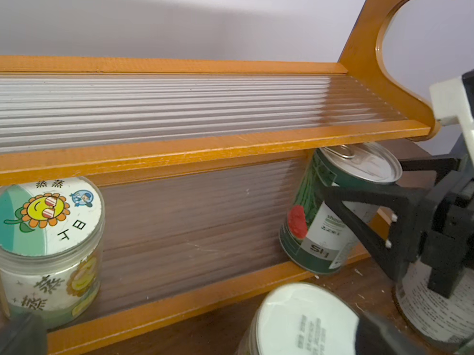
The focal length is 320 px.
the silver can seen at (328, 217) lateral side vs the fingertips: Right
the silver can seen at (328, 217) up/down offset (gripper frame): Down by 4.3 inches
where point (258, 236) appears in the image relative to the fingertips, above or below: Above
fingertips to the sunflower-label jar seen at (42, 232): 6.4 inches
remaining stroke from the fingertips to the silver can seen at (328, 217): 6.8 inches
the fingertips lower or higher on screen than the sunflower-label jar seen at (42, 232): Lower
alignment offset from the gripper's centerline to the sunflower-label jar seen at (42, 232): Left by 4.1 inches and down by 2.6 inches
